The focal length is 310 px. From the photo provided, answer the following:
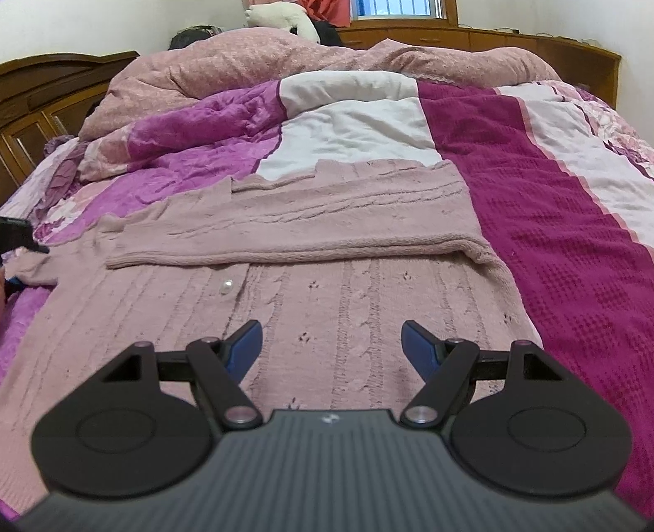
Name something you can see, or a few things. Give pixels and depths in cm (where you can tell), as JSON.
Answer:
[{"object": "plush toy", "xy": [281, 15], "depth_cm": 164.4}, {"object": "window", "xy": [393, 6]}, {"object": "wooden headboard", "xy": [32, 102]}, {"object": "pink cable-knit cardigan", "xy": [327, 302]}, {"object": "rumpled pink duvet", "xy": [251, 65], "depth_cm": 64.8}, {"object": "pearl button", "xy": [227, 285], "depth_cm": 24.7}]

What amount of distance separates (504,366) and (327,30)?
2.289 m

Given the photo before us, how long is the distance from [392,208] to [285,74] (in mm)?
586

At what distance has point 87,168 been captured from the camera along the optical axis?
61.5 centimetres

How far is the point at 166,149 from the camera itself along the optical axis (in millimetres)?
581

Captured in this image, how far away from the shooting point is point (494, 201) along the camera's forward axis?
11.56 inches

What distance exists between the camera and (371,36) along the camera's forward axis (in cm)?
171.3

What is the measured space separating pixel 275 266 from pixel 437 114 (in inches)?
15.18

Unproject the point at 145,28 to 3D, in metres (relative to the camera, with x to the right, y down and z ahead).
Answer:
(-1.354, -1.715, 1.456)

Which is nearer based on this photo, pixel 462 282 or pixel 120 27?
pixel 462 282

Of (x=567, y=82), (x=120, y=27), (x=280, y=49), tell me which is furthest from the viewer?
(x=567, y=82)

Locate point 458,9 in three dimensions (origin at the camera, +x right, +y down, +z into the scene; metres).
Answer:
(1.090, -2.104, 1.708)

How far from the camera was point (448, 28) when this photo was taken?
157.0cm

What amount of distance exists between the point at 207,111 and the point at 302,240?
0.471 metres

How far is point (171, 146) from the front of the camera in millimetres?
574

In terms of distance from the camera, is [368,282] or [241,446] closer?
[241,446]

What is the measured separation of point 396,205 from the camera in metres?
0.291

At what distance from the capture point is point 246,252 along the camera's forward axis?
0.893 ft
